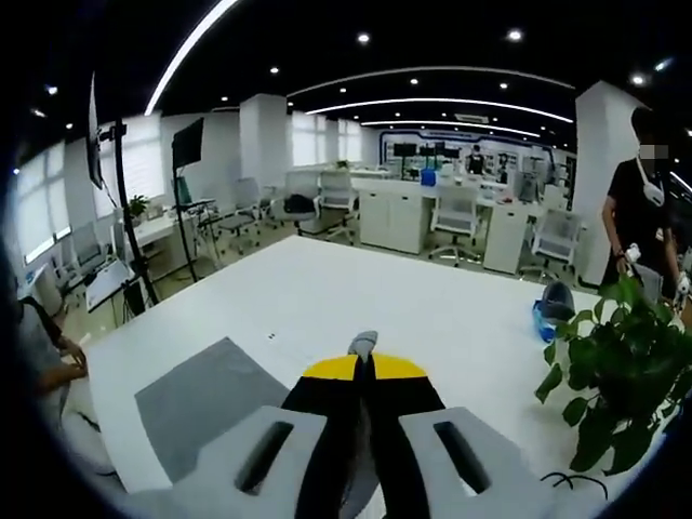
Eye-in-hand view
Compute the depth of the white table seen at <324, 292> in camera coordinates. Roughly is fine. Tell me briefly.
0.7 m or so.
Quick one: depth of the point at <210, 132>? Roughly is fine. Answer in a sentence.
The camera is 3.6 m from the point at <210, 132>.
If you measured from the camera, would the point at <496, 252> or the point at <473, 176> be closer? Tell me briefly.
The point at <496, 252>.
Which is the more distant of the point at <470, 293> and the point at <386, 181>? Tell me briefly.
Farther: the point at <386, 181>
